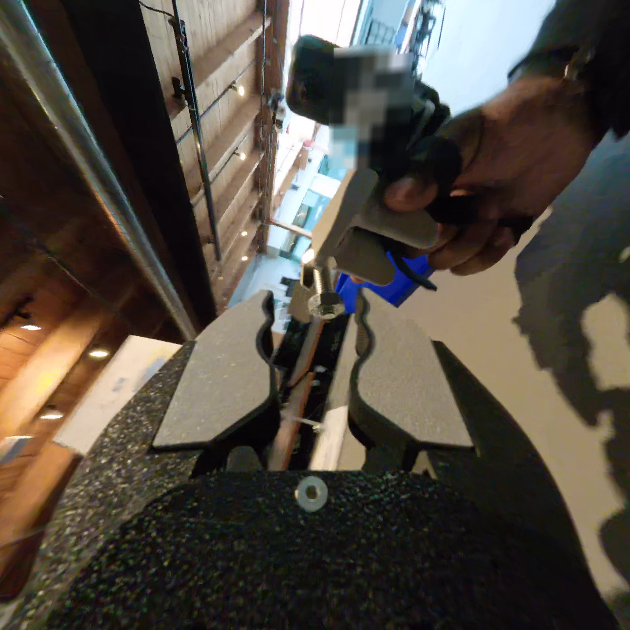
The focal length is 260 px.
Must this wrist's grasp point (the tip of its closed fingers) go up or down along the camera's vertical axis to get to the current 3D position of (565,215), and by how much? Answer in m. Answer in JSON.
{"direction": "up", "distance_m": 0.066}

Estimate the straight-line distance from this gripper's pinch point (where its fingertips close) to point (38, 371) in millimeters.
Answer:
3998

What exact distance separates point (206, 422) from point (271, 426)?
0.68 inches

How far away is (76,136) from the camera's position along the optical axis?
1698 mm

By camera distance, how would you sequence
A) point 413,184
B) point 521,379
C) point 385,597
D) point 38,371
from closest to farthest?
point 385,597, point 413,184, point 521,379, point 38,371

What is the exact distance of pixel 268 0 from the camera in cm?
434.4

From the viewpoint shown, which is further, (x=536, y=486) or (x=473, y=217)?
(x=473, y=217)

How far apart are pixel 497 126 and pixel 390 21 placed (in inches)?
272.17

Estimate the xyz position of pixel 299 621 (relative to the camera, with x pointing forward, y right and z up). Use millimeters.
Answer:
(37, -2, -43)

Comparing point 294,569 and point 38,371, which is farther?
point 38,371

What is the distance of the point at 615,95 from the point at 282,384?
8.071 ft

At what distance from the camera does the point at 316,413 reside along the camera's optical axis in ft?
5.677

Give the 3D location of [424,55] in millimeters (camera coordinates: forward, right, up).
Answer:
(4242, 1756, 4158)

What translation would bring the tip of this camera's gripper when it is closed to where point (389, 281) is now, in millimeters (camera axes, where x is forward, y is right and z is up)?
(37, 51, 13)

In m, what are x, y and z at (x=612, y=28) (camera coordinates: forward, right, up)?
(0.133, 0.150, 0.144)

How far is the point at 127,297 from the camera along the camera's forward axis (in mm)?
3453

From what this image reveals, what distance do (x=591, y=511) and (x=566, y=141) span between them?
0.193 meters

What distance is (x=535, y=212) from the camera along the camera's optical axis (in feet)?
0.564

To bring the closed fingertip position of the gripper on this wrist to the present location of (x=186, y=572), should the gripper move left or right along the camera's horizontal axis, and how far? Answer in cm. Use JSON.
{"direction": "left", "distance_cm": 2.0}

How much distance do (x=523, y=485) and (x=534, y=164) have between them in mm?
177

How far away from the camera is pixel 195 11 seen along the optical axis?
3.313 m

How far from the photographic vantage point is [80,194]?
249.1 centimetres

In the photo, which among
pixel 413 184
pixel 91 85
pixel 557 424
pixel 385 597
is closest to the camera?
pixel 385 597

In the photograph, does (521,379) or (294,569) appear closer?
(294,569)

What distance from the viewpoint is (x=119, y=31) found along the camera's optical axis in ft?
5.230

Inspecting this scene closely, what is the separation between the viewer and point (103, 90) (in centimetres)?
190.5

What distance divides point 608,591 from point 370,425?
14.8cm
